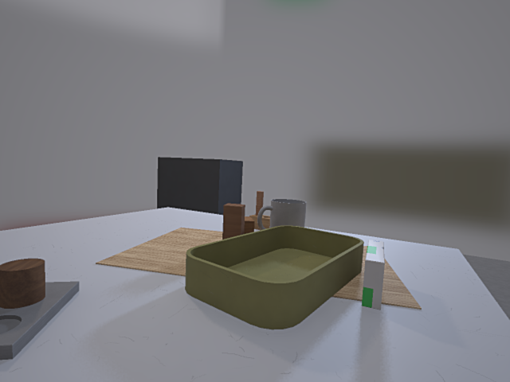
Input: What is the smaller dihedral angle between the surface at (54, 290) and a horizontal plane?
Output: 0 deg.
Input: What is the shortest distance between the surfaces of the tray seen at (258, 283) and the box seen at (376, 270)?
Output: 1.0 cm.
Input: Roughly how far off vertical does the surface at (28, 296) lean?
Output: 0 deg.
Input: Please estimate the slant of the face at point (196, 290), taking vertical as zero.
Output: 0 deg.
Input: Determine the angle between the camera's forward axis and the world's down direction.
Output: 85 deg.
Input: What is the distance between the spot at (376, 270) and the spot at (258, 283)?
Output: 14.9 cm.
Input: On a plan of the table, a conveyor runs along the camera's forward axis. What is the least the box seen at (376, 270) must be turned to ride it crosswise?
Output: 66 deg.
